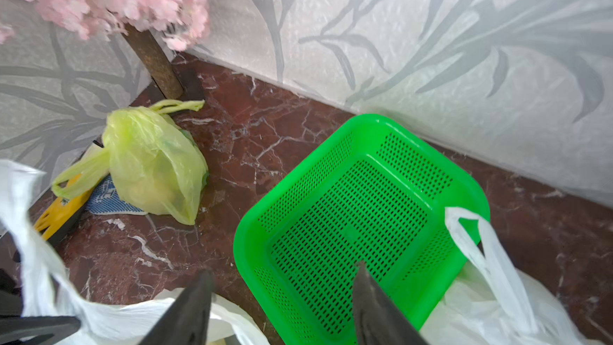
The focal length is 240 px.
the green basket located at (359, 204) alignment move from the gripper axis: right: 15.8 centimetres, then down: 23.0 centimetres
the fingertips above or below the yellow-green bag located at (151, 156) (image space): below
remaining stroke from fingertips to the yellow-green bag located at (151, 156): 31.1 centimetres
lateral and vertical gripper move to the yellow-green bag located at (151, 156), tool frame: left: 23.8 centimetres, then down: 12.3 centimetres
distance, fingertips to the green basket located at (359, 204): 42.3 centimetres
